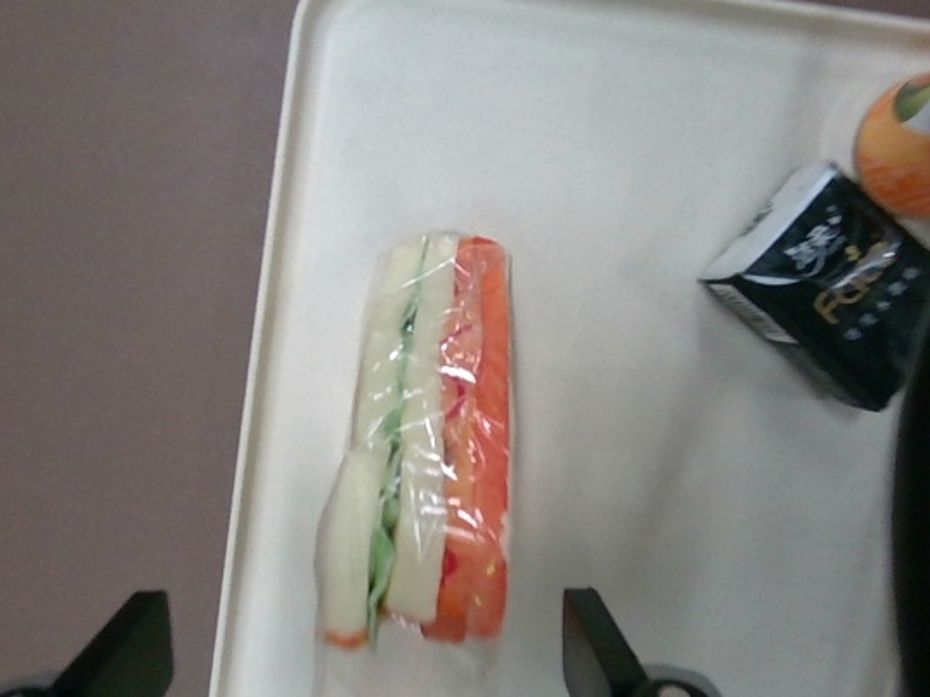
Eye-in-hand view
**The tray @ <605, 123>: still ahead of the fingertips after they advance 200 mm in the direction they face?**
No.

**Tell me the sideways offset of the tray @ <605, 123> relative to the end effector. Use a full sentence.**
With respect to the gripper tips, the lateral displacement of the tray @ <605, 123> is 7.9 cm to the right.

